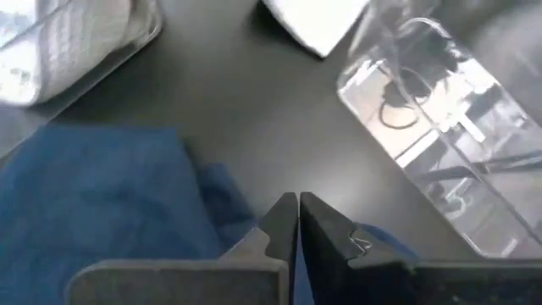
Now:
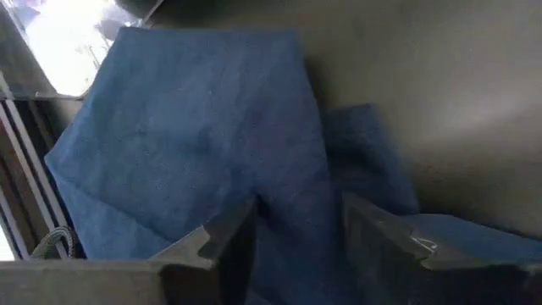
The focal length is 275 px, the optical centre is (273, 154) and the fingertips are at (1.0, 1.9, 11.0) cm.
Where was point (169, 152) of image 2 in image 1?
[95, 198]
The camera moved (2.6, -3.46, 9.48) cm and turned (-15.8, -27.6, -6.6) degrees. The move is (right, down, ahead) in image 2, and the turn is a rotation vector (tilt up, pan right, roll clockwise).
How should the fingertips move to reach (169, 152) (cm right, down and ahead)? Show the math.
Match in image 1: (95, 198)
Lens distortion: small
With the camera's turn undone = (95, 198) rotated by (15.8, 27.6, 6.6) degrees = (248, 109)
Parallax in x = 248 - 169 = 79 px
Pixels from centre = 248 - 273 = -25 px
Depth = (focal length × move right - pixels from centre × move ahead) / parallax = (275 × 2.6 - (-25) × 9.48) / 79 = (715 - (-237)) / 79 = 952 / 79 = 12.1 cm
Right of the camera = (x - centre x) × depth / focal length = (169 - 273) × 12.1 / 275 = -4.6 cm
Down from the camera = (y - centre y) × depth / focal length = (152 - 154) × 12.1 / 275 = -0.1 cm
Offset = (right, down, depth) - fingertips = (-4.6, -0.1, 12.1) - (1.0, 1.9, 11.0) = (-5.6, -2.0, 1.1) cm
Would closing now pinch that exact spot? no
